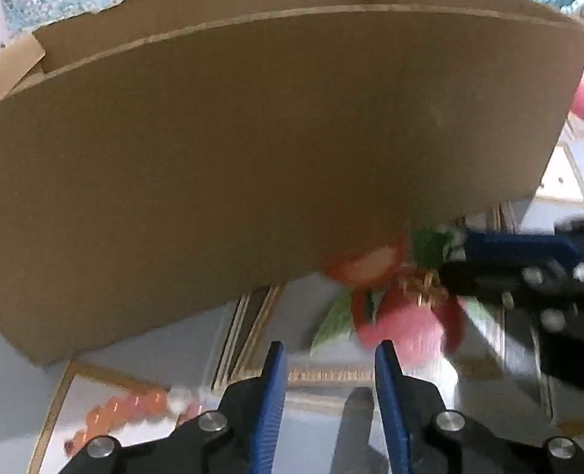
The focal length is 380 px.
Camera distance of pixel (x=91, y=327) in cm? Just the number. 13.6
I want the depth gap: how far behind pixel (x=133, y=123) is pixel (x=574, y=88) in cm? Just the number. 5.3
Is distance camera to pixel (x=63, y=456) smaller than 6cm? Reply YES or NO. NO
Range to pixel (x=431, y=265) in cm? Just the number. 16.8
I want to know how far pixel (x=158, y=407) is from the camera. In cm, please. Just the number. 12.8
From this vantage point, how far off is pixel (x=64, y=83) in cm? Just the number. 7.5
